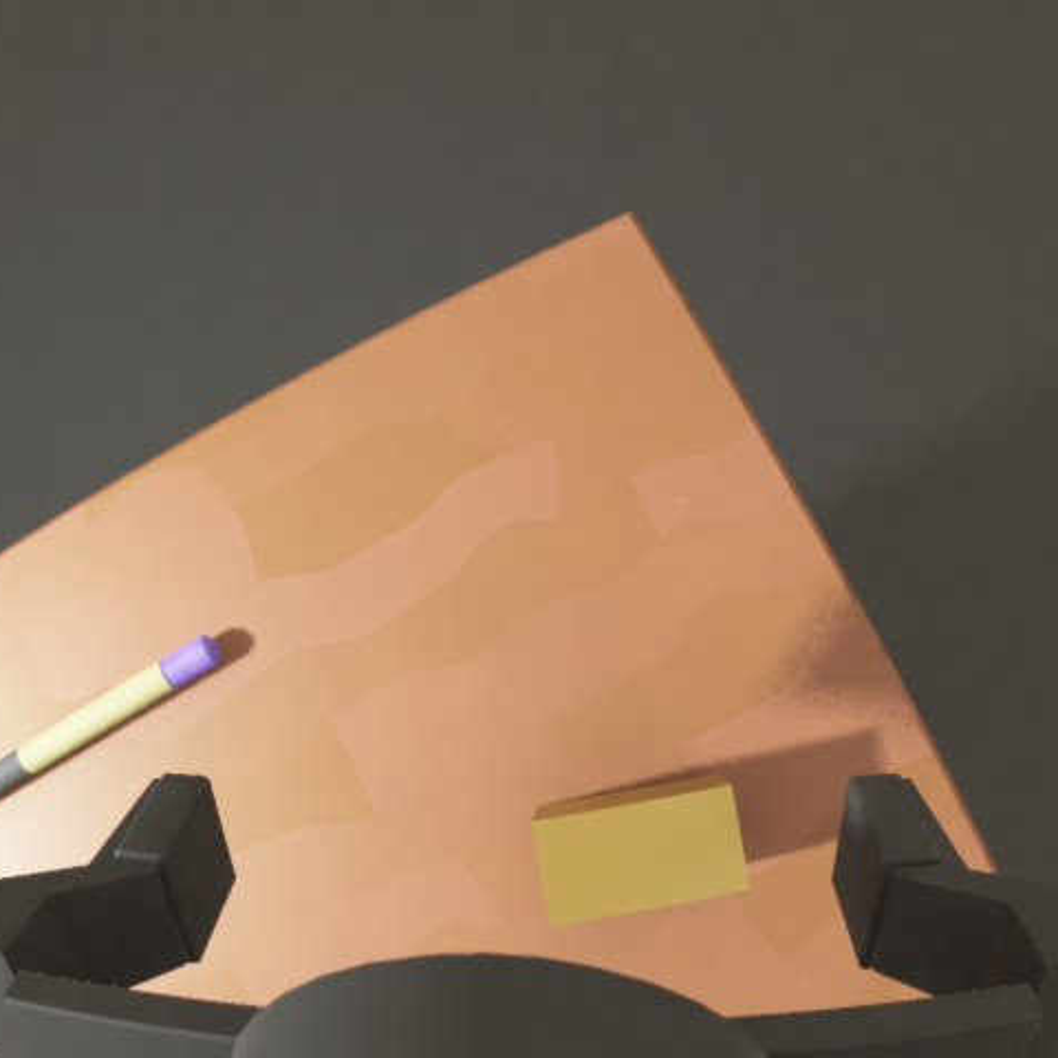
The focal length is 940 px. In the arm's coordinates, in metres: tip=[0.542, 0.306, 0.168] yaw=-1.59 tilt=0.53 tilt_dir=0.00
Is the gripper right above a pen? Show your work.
Pen: at (47, 748)
Where the gripper would land: (550, 786)
Gap right in the image ≈ -0.132 m
Gap up in the image ≈ 0.004 m
Image right, in the arm's axes = (cos(yaw), sin(yaw)) = (cos(-1.59), sin(-1.59)) = (-0.019, -1.000)
Image up, in the arm's axes = (-sin(yaw), cos(yaw)) = (1.000, -0.019)
Move = gap right · image right + gap up · image up = -0.132 · (-0.019, -1.000) + 0.004 · (1.000, -0.019) = (0.007, 0.132) m
Goal = tip + move = (0.542, 0.306) + (0.007, 0.132) = (0.549, 0.438) m
Length of the move = √(0.007² + 0.132²) = 0.132 m
Lined up (within 0.02 m)? 0.132 ≥ 0.02, so no
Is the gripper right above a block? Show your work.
Block: at (640, 849)
Where the gripper would land: (550, 786)
Gap right in the image ≈ 0.020 m
Gap up in the image ≈ -0.012 m
Image right, in the arm's axes = (cos(yaw), sin(yaw)) = (cos(-1.59), sin(-1.59)) = (-0.019, -1.000)
Image up, in the arm's axes = (-sin(yaw), cos(yaw)) = (1.000, -0.019)
Move = gap right · image right + gap up · image up = 0.020 · (-0.019, -1.000) + (-0.012) · (1.000, -0.019) = (-0.012, -0.020) m
Goal = tip + move = (0.542, 0.306) + (-0.012, -0.020) = (0.530, 0.286) m
Length of the move = √((-0.012)² + (-0.020)²) = 0.023 m
Lined up (within 0.02 m)? 0.023 ≥ 0.02, so no
